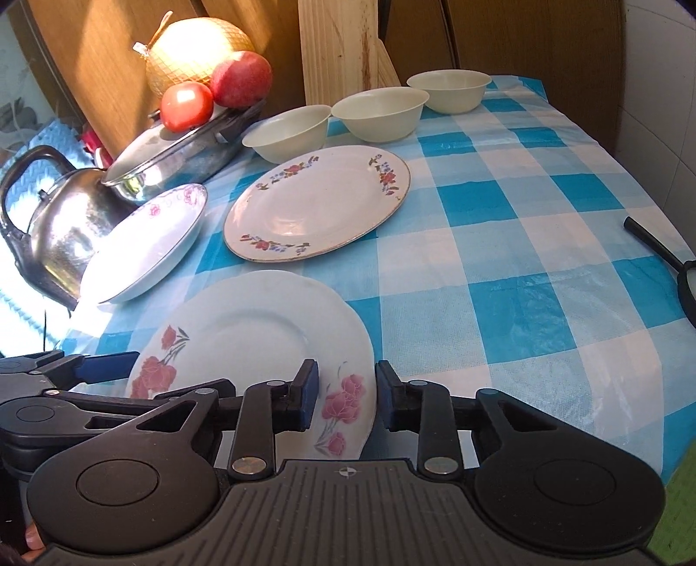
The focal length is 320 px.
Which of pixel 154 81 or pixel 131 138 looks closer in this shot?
pixel 154 81

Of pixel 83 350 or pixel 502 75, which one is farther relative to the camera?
pixel 502 75

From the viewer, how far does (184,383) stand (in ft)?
0.574

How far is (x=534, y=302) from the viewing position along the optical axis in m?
0.174

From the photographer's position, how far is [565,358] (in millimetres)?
148

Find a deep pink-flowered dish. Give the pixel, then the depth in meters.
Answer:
(148, 244), 0.352 meters

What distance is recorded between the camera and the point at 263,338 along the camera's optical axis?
0.593ft

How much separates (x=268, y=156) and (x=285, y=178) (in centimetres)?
5.5

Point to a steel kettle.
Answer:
[65,225]

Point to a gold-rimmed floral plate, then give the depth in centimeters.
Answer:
[317, 200], 29.0 centimeters

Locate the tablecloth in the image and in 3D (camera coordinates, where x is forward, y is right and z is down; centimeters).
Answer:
[500, 262], at (20.1, 10.2, -2.2)

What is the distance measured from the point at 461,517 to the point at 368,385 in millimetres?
94

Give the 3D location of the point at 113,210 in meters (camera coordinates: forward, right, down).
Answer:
(0.415, -0.381, -0.137)

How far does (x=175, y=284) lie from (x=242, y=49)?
1.177 ft

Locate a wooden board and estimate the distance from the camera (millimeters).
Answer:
[344,48], 367 millimeters

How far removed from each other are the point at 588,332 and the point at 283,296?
7.21 inches

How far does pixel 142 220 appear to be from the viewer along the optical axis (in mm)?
355

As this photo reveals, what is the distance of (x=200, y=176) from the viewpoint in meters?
0.398

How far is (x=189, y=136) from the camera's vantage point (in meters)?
0.336

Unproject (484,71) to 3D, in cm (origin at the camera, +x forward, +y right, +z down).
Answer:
(42.9, 23.8, -38.9)

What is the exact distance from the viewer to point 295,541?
3.8cm

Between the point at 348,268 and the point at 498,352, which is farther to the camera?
the point at 348,268
